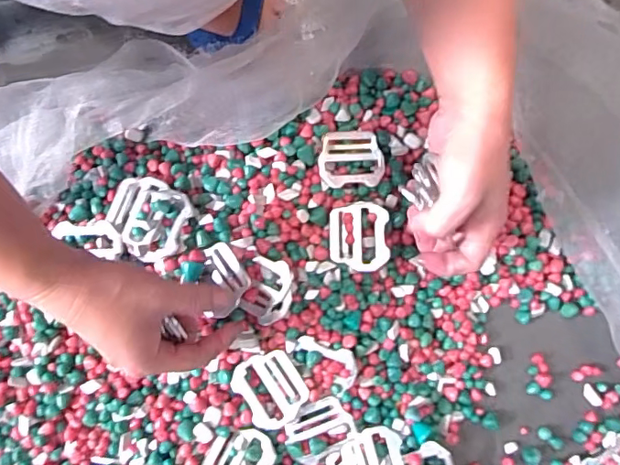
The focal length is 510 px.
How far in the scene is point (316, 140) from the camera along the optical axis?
451mm

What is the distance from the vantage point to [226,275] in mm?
412

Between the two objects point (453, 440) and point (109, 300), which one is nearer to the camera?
point (109, 300)

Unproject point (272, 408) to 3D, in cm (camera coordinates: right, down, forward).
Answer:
(-3.0, 14.2, 41.0)

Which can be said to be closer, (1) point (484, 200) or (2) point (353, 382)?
(1) point (484, 200)

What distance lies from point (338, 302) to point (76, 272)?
207 millimetres

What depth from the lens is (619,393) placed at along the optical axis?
1.468ft

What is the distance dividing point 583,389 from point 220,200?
35.0 centimetres

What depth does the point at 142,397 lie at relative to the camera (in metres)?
0.413

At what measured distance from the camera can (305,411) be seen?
16.21 inches

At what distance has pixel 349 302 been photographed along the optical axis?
1.371 feet

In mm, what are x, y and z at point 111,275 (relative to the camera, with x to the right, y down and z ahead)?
(-118, 25, 299)

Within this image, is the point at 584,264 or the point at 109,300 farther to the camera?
the point at 584,264

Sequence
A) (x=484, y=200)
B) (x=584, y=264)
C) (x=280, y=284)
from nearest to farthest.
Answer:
(x=484, y=200) < (x=280, y=284) < (x=584, y=264)

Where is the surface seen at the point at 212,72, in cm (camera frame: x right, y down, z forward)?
(-7.5, -12.3, 38.9)

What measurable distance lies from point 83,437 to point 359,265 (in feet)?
0.865

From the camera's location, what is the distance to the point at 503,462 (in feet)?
1.417

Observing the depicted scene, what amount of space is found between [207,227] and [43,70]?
9.21 inches

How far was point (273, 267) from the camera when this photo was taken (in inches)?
16.14

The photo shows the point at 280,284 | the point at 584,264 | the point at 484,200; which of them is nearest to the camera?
the point at 484,200

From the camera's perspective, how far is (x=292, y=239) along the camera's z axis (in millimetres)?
421

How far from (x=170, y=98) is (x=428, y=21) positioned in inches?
7.54

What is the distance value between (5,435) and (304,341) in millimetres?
260
